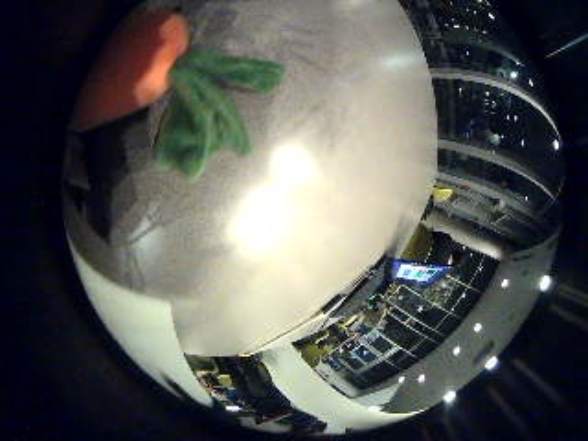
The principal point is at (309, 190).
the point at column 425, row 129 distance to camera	12.4 inches
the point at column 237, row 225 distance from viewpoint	3.7 inches
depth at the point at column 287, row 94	3.5 inches
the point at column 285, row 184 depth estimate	4.3 inches
